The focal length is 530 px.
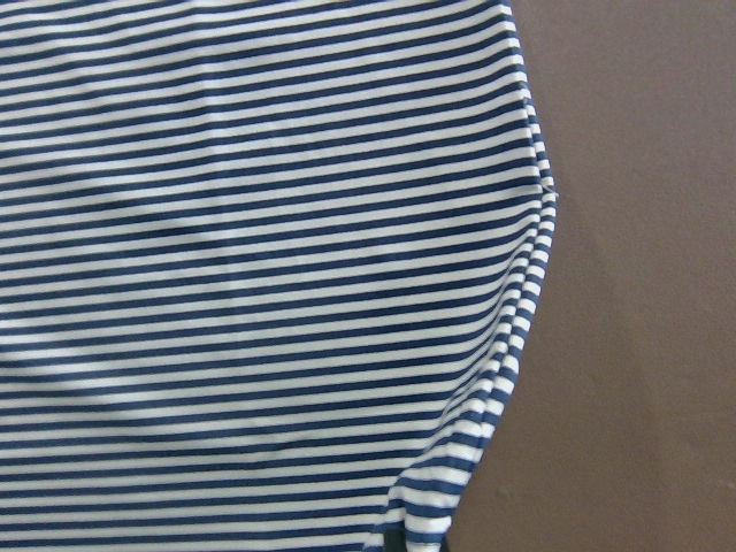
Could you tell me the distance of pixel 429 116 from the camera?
0.654 ft

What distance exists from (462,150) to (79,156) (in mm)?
153

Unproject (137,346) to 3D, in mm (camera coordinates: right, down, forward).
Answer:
(-90, 28, 205)

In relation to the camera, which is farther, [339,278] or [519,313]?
[339,278]

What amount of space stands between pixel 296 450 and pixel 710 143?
18.4 centimetres

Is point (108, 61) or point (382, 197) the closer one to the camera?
point (382, 197)

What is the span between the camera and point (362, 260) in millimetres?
197

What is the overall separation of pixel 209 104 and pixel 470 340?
13.7 centimetres

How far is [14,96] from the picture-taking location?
0.725 feet

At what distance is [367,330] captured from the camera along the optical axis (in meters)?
0.195

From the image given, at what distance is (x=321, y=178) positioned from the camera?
201 mm

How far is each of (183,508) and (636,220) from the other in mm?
194

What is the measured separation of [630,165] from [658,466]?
0.105 m

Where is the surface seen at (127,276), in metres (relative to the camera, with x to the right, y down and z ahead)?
(-0.095, 0.001, 0.208)

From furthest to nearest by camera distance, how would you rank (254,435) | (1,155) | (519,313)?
(1,155), (254,435), (519,313)

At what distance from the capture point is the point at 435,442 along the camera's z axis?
0.554 ft

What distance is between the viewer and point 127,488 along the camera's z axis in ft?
0.655

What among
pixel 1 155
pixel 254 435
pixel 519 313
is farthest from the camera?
pixel 1 155

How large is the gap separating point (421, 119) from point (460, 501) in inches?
5.51

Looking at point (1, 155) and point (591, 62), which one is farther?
point (1, 155)

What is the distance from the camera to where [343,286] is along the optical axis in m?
0.197

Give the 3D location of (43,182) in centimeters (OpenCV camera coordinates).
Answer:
(-13.2, -3.7, 21.5)

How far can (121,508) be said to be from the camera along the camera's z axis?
199 millimetres
